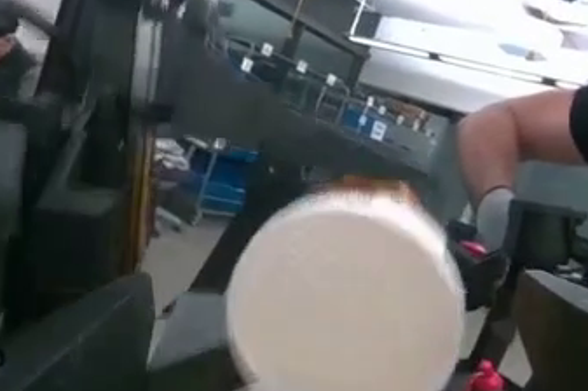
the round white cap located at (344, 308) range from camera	10 centimetres
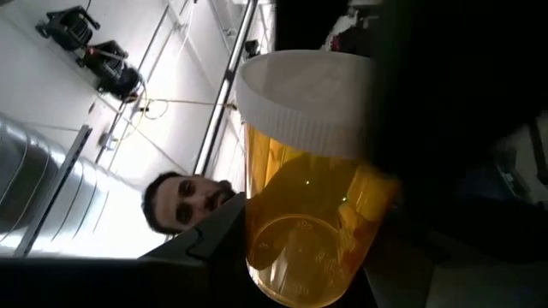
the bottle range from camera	7 centimetres
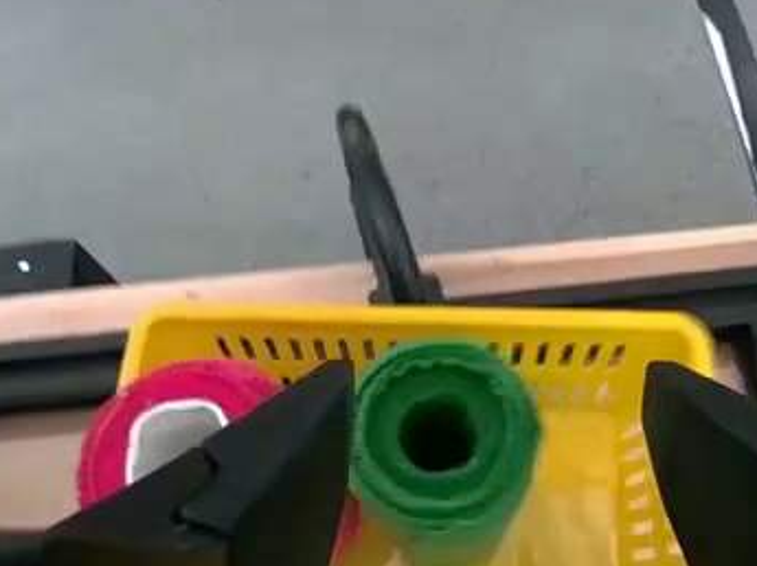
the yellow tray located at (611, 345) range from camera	20 centimetres
